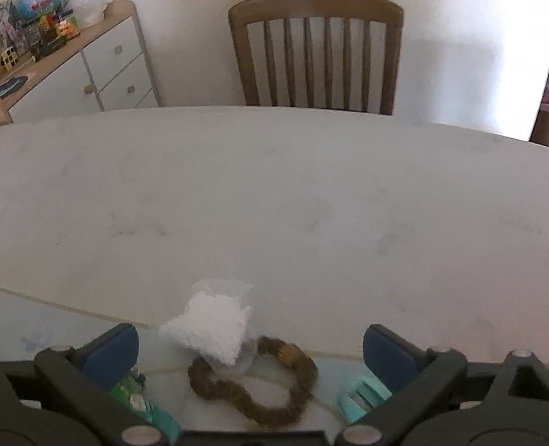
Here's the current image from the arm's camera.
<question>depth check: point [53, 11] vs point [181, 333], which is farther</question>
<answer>point [53, 11]</answer>
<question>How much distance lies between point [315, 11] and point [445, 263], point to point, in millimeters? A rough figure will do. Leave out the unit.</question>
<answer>817</answer>
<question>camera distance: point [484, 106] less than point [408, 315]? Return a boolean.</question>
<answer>false</answer>
